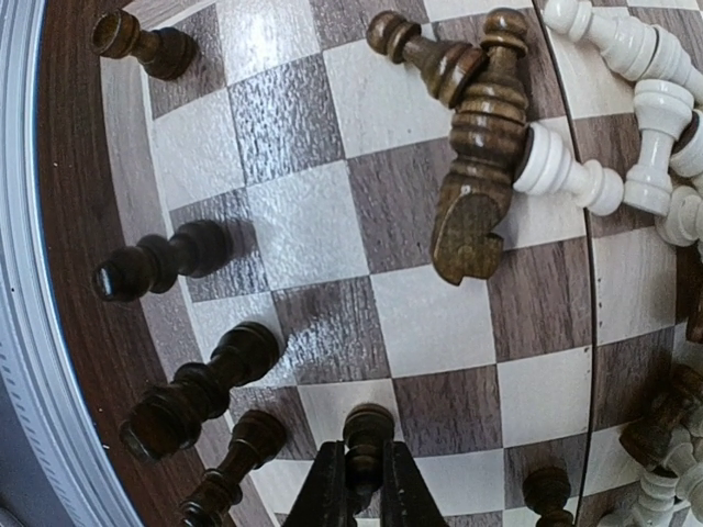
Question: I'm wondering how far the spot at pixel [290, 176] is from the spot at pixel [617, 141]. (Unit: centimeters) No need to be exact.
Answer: Approx. 9 cm

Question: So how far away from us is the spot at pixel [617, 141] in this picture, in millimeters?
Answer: Approx. 76 mm

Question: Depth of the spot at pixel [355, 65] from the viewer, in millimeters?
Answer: Approx. 87 mm

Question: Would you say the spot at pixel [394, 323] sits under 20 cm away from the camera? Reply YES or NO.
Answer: YES

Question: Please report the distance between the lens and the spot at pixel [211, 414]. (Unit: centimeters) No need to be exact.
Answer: Approx. 8 cm

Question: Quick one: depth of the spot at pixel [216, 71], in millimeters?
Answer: Approx. 95 mm

